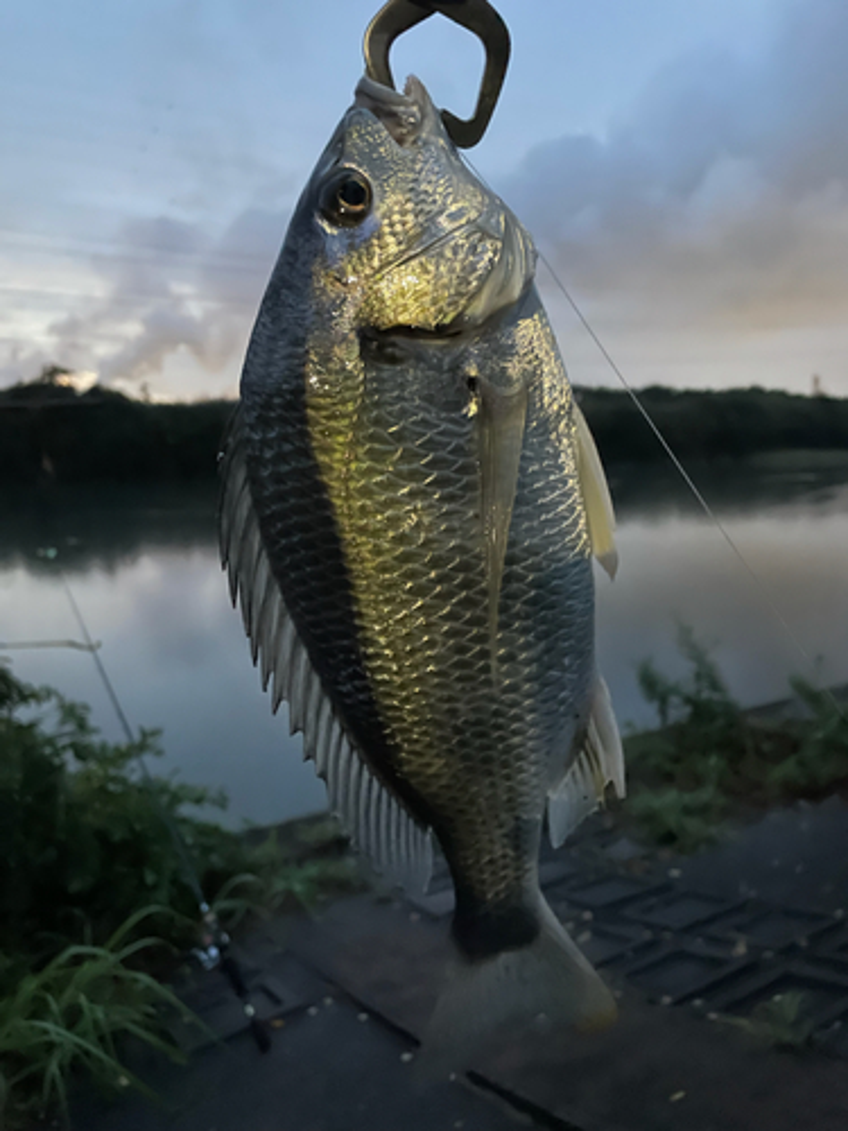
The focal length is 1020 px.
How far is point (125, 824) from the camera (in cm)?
238.3
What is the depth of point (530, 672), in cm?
100.7
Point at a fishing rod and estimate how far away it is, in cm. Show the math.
Location: (209, 921)
Opposite edges: (50, 473), (267, 1048)
Size in the image = sqrt((267 - 50)**2 + (1048 - 473)**2) = 615 px
Actual size ~ 130.0 cm
Distance = focal length * actual size / size in the image = 1020 * 130.0 / 615 = 215.6 cm
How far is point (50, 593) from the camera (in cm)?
214.9
